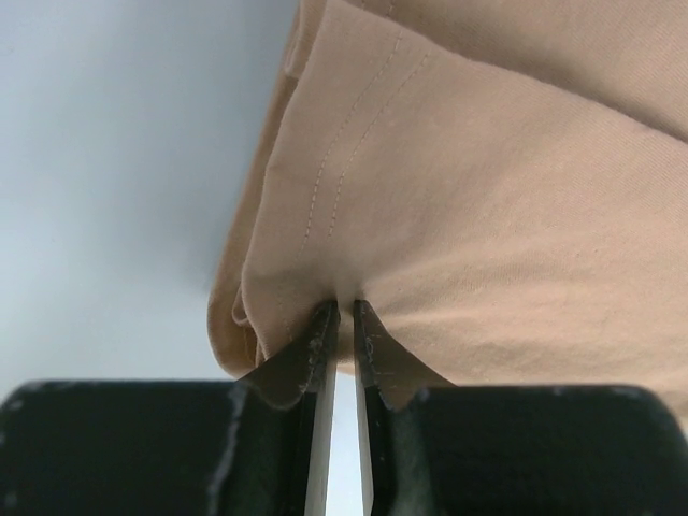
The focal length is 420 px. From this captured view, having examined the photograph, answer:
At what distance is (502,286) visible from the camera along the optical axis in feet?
0.518

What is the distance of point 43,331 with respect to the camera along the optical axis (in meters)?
0.150

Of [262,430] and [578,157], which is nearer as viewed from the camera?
[262,430]

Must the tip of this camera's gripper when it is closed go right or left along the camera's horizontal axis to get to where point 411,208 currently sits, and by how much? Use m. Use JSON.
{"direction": "right", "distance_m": 0.023}

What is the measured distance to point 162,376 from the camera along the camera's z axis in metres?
0.166

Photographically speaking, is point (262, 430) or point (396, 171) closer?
point (262, 430)

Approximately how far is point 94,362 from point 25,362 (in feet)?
0.081

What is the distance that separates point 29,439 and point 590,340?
0.663 ft

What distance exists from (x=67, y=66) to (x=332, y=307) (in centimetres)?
9.8

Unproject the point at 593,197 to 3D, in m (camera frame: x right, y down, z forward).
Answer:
(0.086, -0.021, 0.145)

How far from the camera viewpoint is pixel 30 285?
0.458 ft

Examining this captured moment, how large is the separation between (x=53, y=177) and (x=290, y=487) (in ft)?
0.374

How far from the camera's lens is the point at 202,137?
119 millimetres

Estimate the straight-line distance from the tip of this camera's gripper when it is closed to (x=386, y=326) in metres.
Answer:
0.024

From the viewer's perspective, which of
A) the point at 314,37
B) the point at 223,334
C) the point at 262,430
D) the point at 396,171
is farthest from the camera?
the point at 223,334

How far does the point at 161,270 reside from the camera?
141 millimetres

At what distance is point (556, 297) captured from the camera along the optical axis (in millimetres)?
166

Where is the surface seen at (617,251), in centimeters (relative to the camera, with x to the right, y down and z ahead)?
(10.3, -0.2, 15.7)

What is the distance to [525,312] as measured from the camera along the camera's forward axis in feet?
0.552

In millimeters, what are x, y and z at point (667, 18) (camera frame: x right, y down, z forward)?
(91, -67, 118)

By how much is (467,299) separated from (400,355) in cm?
7.5

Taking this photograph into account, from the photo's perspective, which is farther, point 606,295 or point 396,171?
point 606,295

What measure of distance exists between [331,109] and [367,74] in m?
0.014

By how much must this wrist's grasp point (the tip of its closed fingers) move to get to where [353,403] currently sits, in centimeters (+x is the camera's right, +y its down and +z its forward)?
(0.5, 4.9, 4.0)

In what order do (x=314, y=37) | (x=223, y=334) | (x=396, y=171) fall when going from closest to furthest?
(x=314, y=37), (x=396, y=171), (x=223, y=334)

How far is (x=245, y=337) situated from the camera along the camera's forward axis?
0.523ft

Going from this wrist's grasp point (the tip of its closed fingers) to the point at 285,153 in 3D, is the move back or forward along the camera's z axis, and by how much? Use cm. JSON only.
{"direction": "back", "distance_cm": 2.5}
